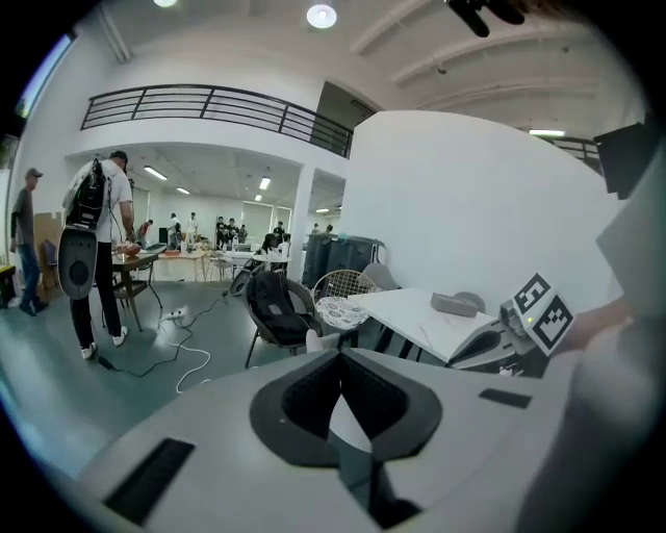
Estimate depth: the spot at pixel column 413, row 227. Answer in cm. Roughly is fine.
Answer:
179 centimeters
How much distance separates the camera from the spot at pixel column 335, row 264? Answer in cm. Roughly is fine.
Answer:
194 centimeters
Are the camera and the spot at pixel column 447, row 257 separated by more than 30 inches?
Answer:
Yes
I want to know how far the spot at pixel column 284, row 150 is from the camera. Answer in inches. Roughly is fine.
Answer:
95 inches
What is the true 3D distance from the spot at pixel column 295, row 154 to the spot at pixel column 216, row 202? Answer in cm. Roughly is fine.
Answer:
379 centimeters
